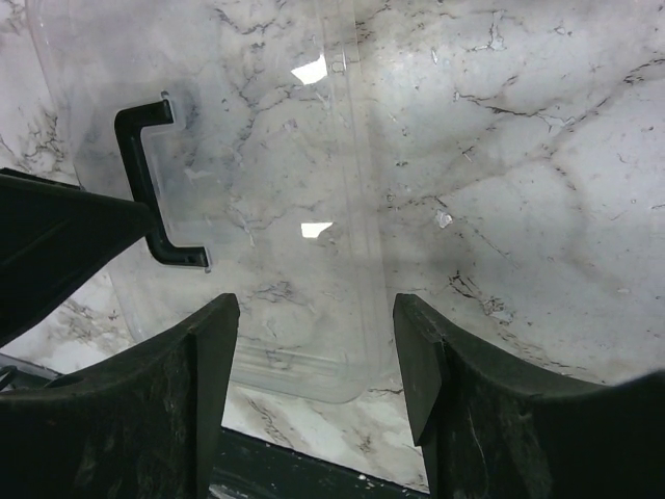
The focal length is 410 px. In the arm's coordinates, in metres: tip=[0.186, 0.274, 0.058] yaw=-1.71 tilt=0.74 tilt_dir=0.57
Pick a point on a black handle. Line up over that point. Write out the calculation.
Black handle: pixel (132, 120)
Where the gripper would land: (365, 264)
Offset right in the image: about -0.108 m
Offset up in the image: about 0.061 m
Image right, in the arm's axes = (cos(yaw), sin(yaw)) = (cos(-1.71), sin(-1.71)) = (-0.139, -0.990)
Image up, in the arm's axes = (-sin(yaw), cos(yaw)) = (0.990, -0.139)
Move = offset right * image right + offset up * image up = -0.108 * (-0.139, -0.990) + 0.061 * (0.990, -0.139) = (0.075, 0.098) m
Goal = tip + move = (0.186, 0.274) + (0.075, 0.098) = (0.261, 0.372) m
Length of the move = sqrt(0.075^2 + 0.098^2) = 0.123 m
Lined up to begin with (within 0.02 m)? 0.123 >= 0.02, so no
